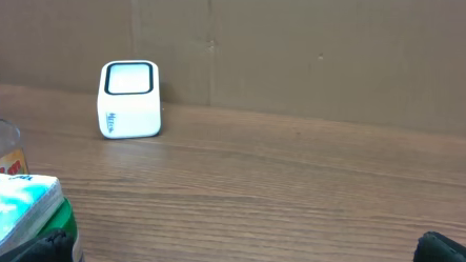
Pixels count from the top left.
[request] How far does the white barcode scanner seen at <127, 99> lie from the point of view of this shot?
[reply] 507 mm
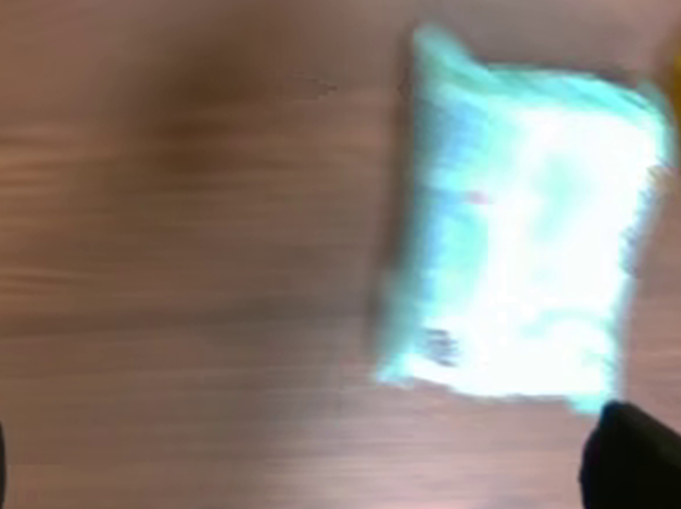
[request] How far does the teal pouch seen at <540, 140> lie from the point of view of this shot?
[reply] 222 mm
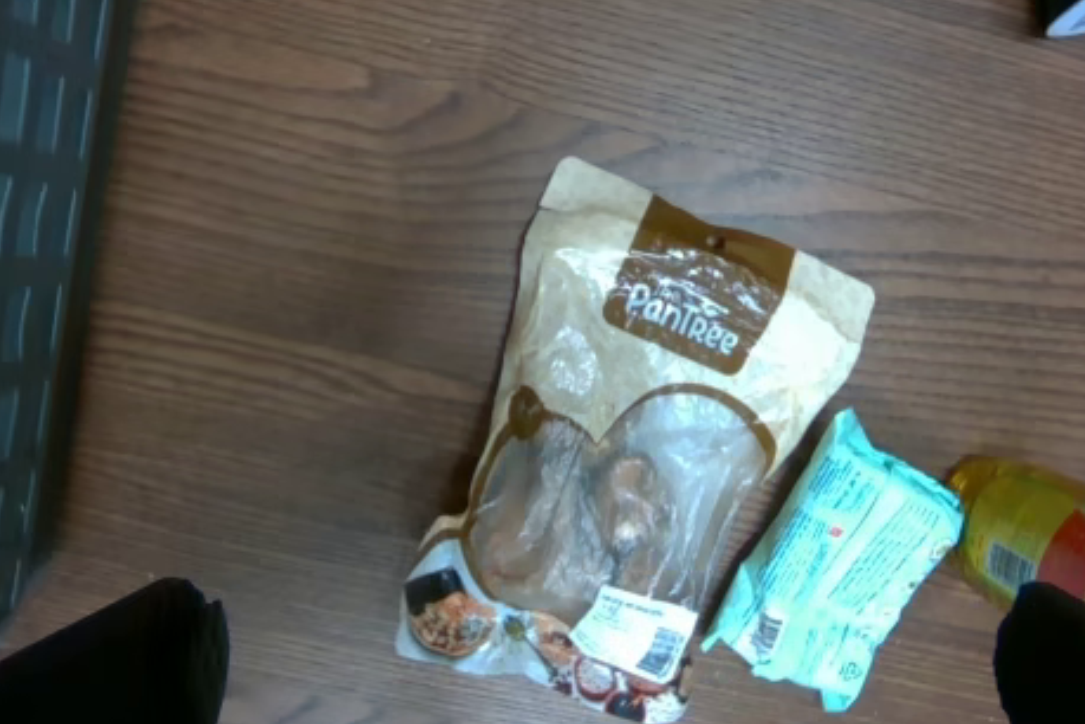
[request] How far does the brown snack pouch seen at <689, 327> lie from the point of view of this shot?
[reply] 332 mm
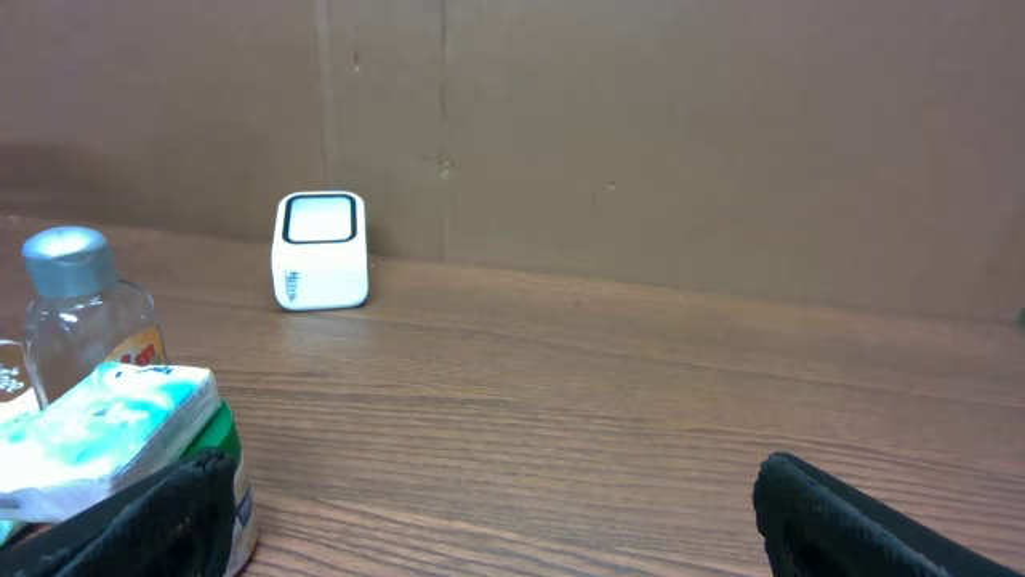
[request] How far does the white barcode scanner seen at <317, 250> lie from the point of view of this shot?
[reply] 507 mm
